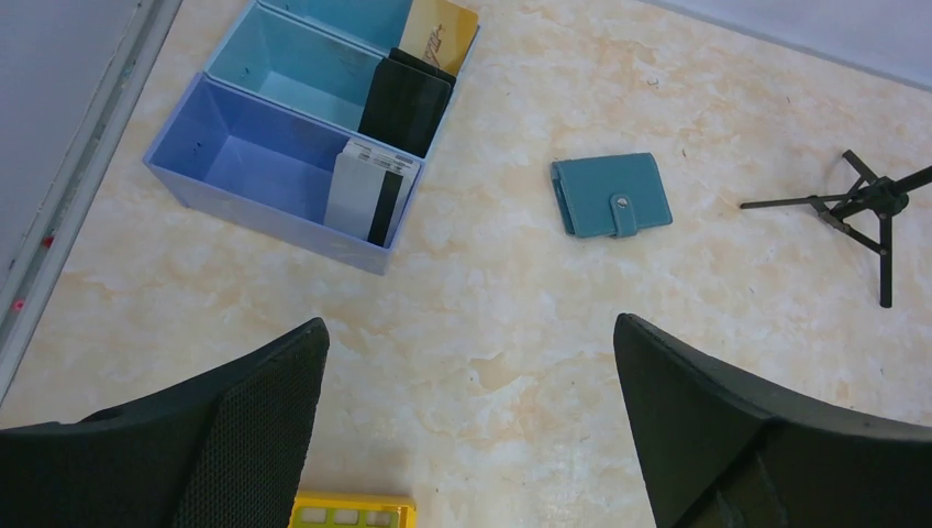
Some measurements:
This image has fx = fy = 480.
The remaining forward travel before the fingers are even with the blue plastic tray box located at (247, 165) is 22 cm.
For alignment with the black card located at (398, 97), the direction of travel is left.
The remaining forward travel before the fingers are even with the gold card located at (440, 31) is 32 cm.
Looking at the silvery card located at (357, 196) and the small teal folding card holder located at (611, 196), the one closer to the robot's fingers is the silvery card.
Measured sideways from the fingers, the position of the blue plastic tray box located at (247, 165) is 18 cm to the left.
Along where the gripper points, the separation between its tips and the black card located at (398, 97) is 25 cm.
